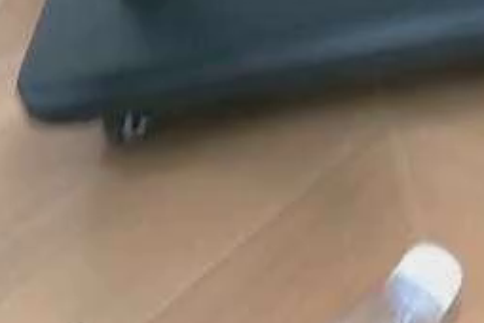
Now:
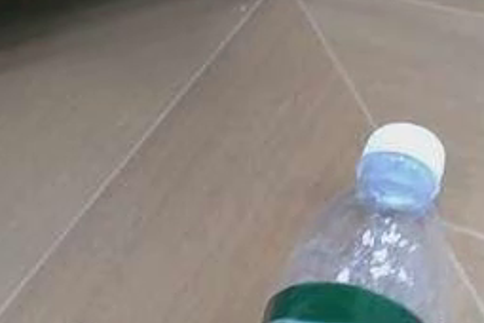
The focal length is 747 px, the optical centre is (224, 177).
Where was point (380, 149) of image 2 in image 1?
[407, 267]
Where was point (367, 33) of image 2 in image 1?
[444, 175]
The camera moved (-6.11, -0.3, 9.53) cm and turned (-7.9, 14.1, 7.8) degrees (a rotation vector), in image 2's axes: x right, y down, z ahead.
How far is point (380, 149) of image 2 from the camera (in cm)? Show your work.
In image 1: (407, 267)
Lens distortion: small
With the camera's turn undone = (407, 267) rotated by (7.9, -14.1, -7.8) degrees = (223, 150)
Disparity in x = 223 - 380 = -157 px
Pixels from centre = 223 - 224 = -1 px
Depth = (focal length * move right - pixels from centre * move ahead) / disparity = (747 * (-6.11) - (-1) * 9.53) / (-157) = (-4564.17 - (-9.53)) / (-157) = -4554.64 / (-157) = 29.0 cm
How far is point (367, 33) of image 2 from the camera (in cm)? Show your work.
In image 1: (444, 175)
Lens distortion: small
With the camera's turn undone = (444, 175) rotated by (7.9, -14.1, -7.8) degrees = (247, 56)
Disparity in x = 247 - 367 = -120 px
Pixels from centre = 247 - 224 = 23 px
Depth = (focal length * move right - pixels from centre * move ahead) / disparity = (747 * (-6.11) - 23 * 9.53) / (-120) = (-4564.17 - 219.19) / (-120) = -4783.36 / (-120) = 39.9 cm
